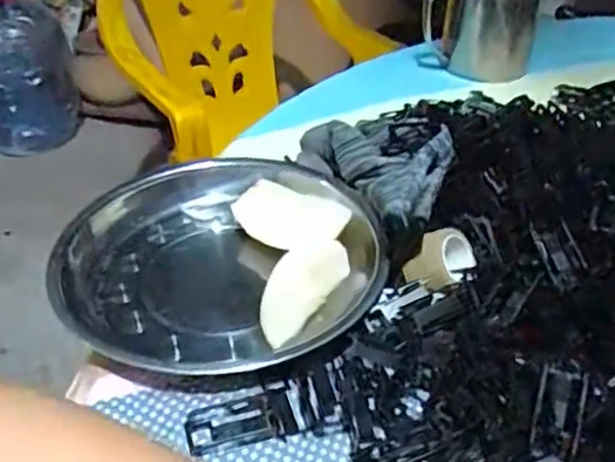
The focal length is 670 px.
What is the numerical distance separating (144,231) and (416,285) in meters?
0.18

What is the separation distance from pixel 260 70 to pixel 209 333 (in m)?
1.32

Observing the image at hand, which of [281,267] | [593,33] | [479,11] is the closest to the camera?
[281,267]

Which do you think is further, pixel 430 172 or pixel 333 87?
pixel 333 87

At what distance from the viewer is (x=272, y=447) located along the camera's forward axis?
1.006ft

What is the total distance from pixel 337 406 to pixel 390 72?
0.46 meters

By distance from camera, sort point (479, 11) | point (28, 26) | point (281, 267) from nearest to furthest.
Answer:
point (281, 267)
point (479, 11)
point (28, 26)

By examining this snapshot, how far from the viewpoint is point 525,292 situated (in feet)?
1.16

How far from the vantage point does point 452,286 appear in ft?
1.17

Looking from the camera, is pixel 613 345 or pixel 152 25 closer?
pixel 613 345

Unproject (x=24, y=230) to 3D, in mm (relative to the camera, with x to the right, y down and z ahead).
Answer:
(-788, -2, 1881)

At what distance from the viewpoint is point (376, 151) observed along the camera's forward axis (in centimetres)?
42.6

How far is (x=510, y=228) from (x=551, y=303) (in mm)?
55

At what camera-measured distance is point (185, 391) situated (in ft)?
1.08

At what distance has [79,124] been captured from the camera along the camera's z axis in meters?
2.36

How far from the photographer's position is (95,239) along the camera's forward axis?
0.41 m

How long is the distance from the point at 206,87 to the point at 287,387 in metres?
1.33

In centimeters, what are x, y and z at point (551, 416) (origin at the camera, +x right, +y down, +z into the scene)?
(10.4, 7.9, 28.5)

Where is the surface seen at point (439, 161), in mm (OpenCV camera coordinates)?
(78, -41, 393)

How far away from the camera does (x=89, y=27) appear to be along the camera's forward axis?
8.336ft

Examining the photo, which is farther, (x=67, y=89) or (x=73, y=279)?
(x=67, y=89)

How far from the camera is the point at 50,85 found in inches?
88.68

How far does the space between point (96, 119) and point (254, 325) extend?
220.1 centimetres
